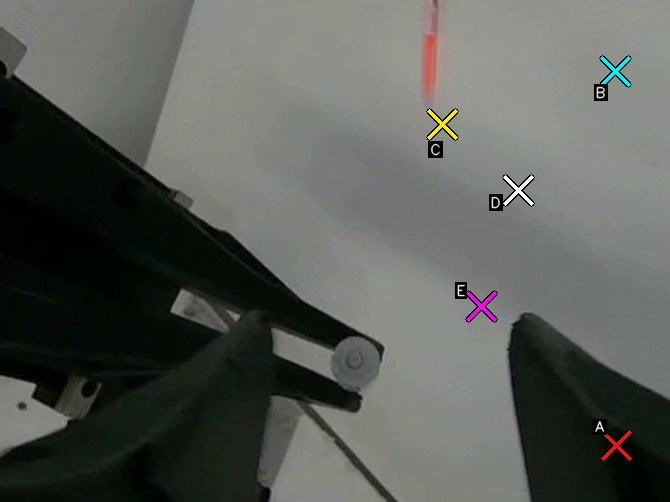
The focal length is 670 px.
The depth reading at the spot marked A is 7.7 cm.
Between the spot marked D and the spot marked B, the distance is 9.7 cm.
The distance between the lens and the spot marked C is 48.4 cm.
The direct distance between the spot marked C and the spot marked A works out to 42.6 cm.
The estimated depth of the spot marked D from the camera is 43.6 cm.
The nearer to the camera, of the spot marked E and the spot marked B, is the spot marked B.
